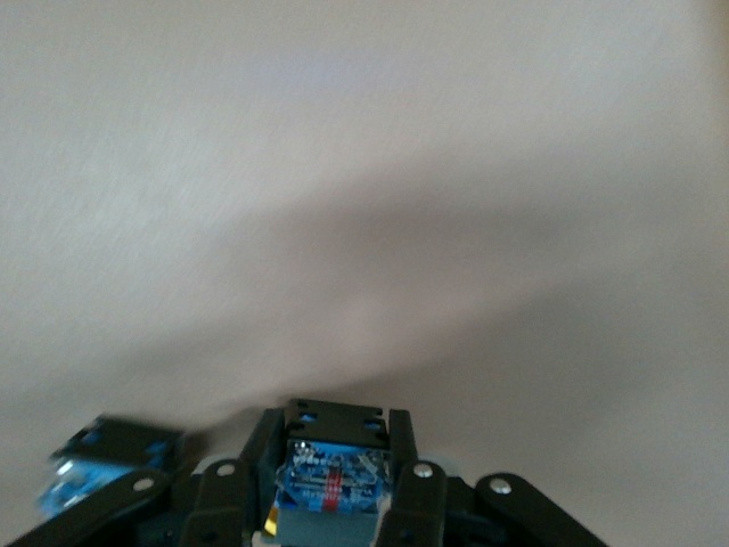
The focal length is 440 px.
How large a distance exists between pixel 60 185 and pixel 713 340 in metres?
0.254

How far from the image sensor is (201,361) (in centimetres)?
16.5

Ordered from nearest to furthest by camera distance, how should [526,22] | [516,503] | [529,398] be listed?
[516,503]
[526,22]
[529,398]

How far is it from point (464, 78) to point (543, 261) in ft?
0.239

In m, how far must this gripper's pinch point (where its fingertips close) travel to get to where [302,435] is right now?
0.028

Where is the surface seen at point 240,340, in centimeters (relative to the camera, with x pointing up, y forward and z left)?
(-2.4, 16.5, 4.7)

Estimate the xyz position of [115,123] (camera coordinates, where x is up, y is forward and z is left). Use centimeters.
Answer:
(5.2, 15.0, 8.6)

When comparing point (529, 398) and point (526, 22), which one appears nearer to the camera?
point (526, 22)

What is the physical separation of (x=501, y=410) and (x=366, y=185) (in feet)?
0.339

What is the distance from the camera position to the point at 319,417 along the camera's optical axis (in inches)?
5.94

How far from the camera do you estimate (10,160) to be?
0.492ft

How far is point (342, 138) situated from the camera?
6.10 inches

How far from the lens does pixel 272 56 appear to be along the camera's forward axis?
0.149m

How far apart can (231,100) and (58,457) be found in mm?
132

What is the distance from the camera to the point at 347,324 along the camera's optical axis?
0.166 m

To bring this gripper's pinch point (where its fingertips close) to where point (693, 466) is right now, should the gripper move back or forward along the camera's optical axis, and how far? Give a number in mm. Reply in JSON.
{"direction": "forward", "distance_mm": 21}

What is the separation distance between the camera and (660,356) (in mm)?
175

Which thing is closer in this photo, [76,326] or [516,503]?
[516,503]

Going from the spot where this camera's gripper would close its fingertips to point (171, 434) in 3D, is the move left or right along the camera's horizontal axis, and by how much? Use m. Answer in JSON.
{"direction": "left", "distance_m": 0.063}

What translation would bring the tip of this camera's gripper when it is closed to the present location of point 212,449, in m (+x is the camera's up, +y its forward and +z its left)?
(-0.008, 0.008, 0.050)

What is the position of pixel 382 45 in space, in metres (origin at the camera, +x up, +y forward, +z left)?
(0.079, 0.150, -0.005)

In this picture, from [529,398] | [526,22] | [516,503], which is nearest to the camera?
[516,503]

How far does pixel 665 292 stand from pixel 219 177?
17.5cm

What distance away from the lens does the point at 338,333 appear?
0.167 meters

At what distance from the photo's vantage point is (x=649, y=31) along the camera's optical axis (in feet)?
0.506

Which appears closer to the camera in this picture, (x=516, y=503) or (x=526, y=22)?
(x=516, y=503)

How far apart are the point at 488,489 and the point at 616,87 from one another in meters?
0.143
